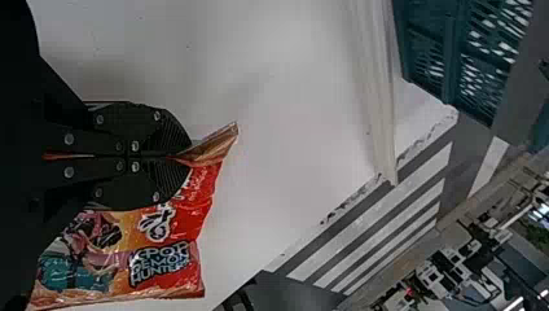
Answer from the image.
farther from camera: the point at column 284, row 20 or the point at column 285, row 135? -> the point at column 285, row 135
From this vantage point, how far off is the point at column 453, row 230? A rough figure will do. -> 5.68 m
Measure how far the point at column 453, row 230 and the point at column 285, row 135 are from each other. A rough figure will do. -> 6.62 m
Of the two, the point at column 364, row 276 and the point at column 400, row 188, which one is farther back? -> the point at column 364, row 276
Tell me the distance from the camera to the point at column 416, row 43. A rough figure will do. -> 0.31 m
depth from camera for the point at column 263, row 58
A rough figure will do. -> 0.24 m
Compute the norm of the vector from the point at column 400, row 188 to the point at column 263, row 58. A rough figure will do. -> 3.13 m
